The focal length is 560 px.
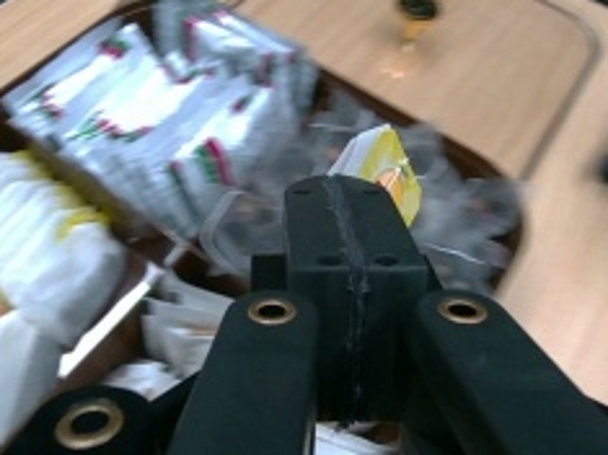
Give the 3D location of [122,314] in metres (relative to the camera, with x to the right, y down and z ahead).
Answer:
(-0.077, 0.037, 0.236)

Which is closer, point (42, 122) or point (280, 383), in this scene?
point (280, 383)

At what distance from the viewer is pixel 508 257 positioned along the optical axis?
0.264m

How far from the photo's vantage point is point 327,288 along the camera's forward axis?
0.087 metres

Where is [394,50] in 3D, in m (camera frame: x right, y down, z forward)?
(0.066, -0.130, 0.418)

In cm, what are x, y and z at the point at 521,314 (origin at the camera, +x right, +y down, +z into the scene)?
(12.2, 4.9, 31.5)

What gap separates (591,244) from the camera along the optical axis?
0.347m

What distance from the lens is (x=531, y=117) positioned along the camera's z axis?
397mm

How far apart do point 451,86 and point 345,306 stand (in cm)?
35.0

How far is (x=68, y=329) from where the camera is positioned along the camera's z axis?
10.03 inches

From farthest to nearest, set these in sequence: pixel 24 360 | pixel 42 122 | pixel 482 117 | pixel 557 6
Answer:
pixel 557 6 > pixel 482 117 > pixel 42 122 > pixel 24 360

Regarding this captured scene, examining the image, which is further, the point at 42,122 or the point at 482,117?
the point at 482,117

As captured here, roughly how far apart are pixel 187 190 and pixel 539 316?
205 mm

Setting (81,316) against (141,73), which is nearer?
(81,316)

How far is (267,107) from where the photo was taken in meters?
0.287

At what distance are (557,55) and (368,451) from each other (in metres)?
0.352

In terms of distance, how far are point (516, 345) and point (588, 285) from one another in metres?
0.296

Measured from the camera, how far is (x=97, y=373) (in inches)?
9.58

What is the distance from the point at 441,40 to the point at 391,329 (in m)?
0.386

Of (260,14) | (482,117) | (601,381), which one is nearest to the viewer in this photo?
(601,381)

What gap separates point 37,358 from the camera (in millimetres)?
250

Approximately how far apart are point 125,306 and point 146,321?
1.5cm

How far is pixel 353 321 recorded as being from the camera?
0.088m
